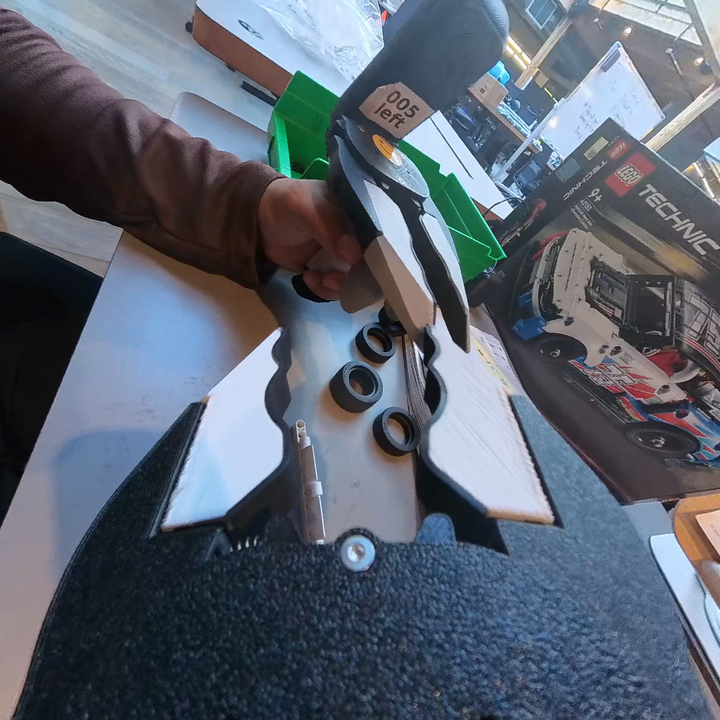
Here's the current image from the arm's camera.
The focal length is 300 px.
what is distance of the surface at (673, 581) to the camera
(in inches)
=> It's roughly 15 inches from the lens.
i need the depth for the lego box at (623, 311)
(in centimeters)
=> Depth: 37 centimeters.
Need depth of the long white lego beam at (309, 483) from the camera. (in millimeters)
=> 195 millimeters from the camera.
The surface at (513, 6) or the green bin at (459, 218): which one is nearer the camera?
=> The green bin at (459, 218) is closer to the camera.
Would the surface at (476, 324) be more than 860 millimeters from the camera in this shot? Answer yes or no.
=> No
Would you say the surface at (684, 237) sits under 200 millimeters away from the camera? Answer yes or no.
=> No
